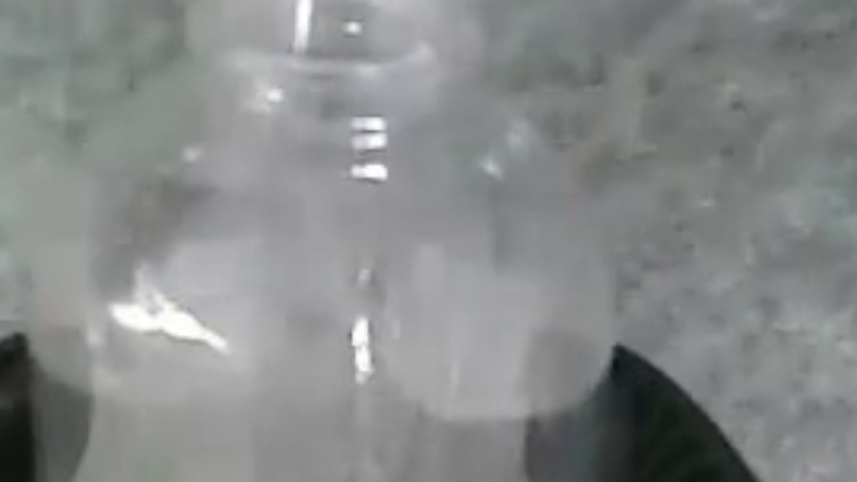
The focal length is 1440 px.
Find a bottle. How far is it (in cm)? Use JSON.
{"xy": [325, 299], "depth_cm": 11.7}
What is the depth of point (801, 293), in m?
0.129
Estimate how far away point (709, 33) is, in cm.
11.9
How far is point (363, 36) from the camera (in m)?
0.109
